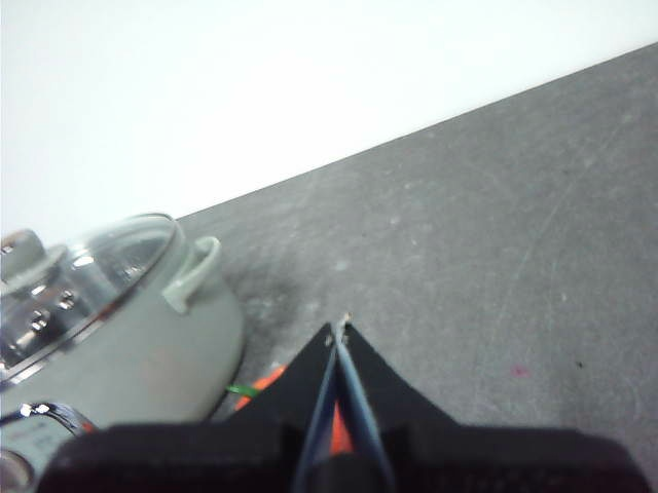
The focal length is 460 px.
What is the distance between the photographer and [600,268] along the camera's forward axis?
35.4cm

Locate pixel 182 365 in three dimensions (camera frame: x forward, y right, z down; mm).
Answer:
(357, -119, 92)

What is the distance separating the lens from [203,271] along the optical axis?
35.6 centimetres

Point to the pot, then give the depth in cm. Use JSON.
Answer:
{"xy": [123, 330], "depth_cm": 32.5}

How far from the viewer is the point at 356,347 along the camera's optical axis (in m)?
0.110

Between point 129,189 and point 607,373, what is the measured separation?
0.857 m

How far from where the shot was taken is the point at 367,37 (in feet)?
2.324

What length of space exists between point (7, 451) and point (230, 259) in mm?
376

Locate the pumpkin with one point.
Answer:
[269,381]

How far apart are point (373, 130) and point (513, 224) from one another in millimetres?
397

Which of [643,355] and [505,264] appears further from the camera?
[505,264]

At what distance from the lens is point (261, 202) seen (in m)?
0.795

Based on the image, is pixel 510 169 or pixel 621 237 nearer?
pixel 621 237

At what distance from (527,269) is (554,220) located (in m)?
0.070

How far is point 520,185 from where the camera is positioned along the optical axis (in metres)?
0.498

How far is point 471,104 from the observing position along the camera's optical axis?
2.438ft

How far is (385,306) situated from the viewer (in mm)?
425

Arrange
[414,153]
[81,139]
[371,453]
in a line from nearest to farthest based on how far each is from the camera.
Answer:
1. [371,453]
2. [414,153]
3. [81,139]

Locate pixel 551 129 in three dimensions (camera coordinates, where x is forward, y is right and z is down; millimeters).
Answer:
(571, 263, -141)
